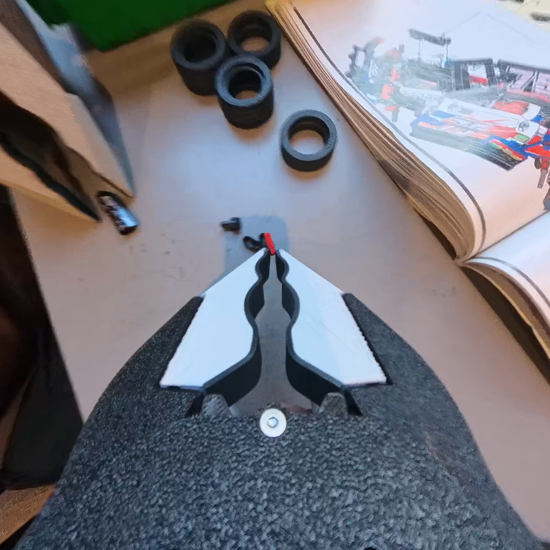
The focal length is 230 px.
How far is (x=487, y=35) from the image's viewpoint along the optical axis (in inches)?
6.66

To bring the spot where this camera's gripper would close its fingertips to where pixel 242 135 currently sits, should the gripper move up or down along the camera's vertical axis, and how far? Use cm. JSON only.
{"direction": "up", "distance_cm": 10.0}

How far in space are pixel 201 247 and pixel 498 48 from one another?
258 millimetres

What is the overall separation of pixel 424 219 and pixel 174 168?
0.20 meters

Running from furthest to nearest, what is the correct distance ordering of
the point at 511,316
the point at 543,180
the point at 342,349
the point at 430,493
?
the point at 511,316 > the point at 543,180 > the point at 342,349 > the point at 430,493

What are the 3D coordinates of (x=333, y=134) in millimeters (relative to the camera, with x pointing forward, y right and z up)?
(170, 43, 103)

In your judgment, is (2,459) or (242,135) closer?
(242,135)

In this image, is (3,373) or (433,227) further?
(3,373)

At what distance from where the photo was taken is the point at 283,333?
169 mm

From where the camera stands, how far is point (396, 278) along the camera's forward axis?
0.560 ft

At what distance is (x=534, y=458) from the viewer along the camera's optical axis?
153 millimetres

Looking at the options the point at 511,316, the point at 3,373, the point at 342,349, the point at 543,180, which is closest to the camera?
the point at 342,349

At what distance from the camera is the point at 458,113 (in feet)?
0.51

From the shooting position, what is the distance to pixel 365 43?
18.1 centimetres

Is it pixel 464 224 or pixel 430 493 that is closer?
pixel 430 493

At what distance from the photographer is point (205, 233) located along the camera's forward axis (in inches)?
7.09

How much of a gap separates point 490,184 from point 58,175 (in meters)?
0.30

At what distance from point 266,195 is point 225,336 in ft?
0.44

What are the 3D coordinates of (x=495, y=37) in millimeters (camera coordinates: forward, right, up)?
(168, 160, 172)

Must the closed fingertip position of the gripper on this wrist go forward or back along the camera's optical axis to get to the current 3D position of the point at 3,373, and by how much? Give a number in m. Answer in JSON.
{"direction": "forward", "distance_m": 0.076}

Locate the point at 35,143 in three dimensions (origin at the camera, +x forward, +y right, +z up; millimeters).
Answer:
(173, -180, 99)

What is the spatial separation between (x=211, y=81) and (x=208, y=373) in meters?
0.22

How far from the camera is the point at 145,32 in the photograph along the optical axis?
198 mm

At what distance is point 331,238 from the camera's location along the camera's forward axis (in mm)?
176

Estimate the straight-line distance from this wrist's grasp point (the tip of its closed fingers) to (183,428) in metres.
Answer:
0.12

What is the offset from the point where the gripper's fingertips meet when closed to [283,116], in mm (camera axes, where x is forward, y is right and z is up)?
(36, 8, 116)

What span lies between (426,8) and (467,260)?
203 millimetres
